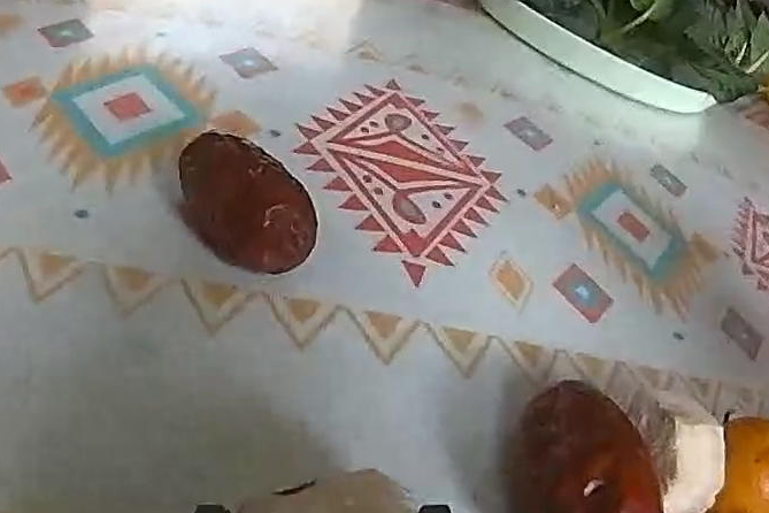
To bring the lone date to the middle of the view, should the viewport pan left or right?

left

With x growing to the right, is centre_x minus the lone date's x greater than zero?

yes

